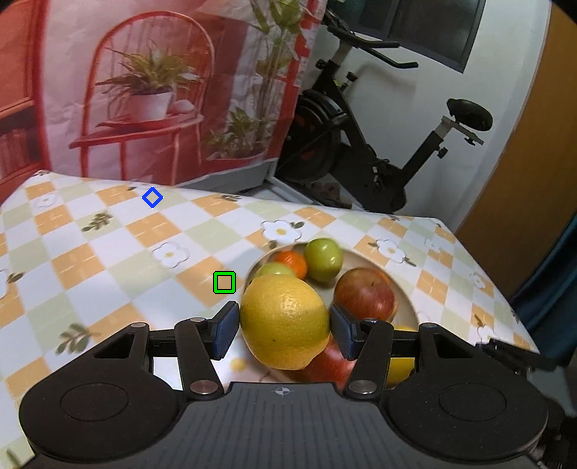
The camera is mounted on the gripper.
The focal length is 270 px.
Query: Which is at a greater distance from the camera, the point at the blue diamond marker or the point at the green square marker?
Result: the point at the blue diamond marker
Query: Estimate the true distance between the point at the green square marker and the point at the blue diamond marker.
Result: 19.0 cm
